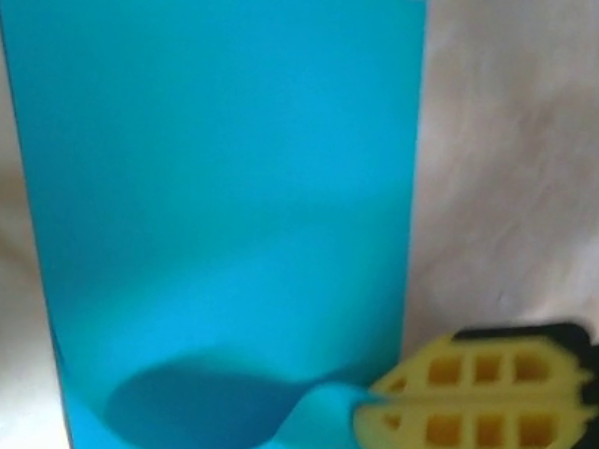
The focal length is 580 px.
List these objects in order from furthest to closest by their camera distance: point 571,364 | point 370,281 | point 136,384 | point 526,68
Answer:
point 526,68 > point 370,281 > point 571,364 > point 136,384

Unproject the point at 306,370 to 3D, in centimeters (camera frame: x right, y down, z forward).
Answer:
(0.2, 3.9, 15.5)

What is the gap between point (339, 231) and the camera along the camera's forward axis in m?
0.155

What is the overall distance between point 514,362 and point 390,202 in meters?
0.057

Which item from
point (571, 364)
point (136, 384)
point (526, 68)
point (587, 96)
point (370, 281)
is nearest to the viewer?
point (136, 384)

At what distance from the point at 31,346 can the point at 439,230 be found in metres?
0.122

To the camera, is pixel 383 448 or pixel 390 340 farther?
pixel 390 340

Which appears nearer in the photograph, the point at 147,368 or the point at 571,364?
the point at 147,368

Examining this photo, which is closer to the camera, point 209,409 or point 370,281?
point 209,409

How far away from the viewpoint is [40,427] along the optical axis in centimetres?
11.3

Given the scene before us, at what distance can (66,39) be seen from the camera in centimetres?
10.7

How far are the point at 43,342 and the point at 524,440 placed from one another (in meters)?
0.114

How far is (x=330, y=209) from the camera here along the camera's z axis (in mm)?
152

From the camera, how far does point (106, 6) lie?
110 millimetres

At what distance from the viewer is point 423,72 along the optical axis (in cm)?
16.8

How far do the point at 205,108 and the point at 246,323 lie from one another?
0.051 meters

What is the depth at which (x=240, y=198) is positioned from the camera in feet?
0.440

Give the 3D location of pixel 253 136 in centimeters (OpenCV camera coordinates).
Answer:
(-1.0, -2.0, 13.4)

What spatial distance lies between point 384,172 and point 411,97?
0.075 ft

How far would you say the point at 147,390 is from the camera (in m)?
0.126

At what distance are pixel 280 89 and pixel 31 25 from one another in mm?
52

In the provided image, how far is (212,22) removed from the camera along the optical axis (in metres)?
0.124

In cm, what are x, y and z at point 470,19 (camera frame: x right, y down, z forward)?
(5.2, -6.2, 17.8)
